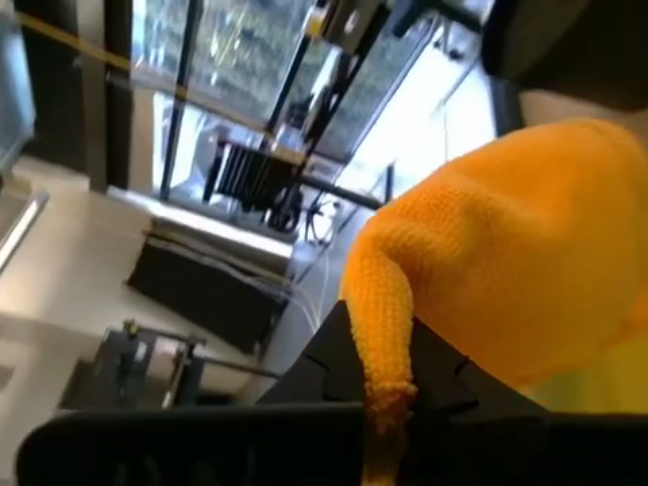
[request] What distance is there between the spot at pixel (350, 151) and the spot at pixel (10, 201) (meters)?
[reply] around 3.025 m
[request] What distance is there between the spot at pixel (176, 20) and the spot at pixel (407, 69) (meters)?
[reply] around 1.726 m
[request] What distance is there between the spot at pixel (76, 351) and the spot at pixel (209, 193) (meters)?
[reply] around 3.016 m
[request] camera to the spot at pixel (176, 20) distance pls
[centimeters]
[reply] around 321.7 cm
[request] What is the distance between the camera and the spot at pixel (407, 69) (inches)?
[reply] around 126.2 in
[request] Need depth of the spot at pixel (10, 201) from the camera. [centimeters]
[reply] around 387.7 cm
